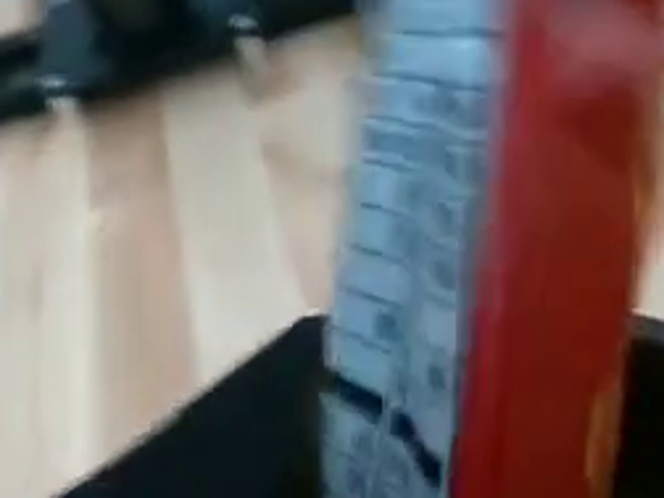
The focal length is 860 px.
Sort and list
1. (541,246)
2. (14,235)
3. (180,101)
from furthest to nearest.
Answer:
(180,101) > (14,235) > (541,246)

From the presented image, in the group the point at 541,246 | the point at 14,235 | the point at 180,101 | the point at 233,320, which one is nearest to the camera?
the point at 541,246

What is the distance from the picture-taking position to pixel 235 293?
0.353 metres

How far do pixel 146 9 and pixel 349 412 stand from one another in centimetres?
43.2

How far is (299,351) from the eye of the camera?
3.63 inches

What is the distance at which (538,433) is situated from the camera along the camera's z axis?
66 mm

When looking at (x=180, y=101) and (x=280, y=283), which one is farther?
(x=180, y=101)

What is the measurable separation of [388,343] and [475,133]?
0.061ft

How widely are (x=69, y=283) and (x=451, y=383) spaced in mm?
334

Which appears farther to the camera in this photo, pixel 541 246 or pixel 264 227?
pixel 264 227

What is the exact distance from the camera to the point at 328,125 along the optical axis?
426mm

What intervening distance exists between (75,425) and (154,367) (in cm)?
3.5

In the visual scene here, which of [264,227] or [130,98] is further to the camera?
[130,98]

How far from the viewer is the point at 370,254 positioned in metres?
0.073

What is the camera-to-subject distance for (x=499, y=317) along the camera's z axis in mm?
65

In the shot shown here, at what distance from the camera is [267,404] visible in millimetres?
80

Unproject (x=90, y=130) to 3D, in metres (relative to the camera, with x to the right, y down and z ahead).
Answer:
(-0.129, -0.064, 0.461)

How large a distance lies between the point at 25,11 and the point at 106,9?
112mm

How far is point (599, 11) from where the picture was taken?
0.212ft

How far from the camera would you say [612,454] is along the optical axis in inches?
2.70

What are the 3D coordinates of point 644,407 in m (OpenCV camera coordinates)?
(0.030, 0.015, 0.081)

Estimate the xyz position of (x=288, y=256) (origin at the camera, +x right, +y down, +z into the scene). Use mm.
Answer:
(-18, 3, 362)

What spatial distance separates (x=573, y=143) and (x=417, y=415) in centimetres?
2.4
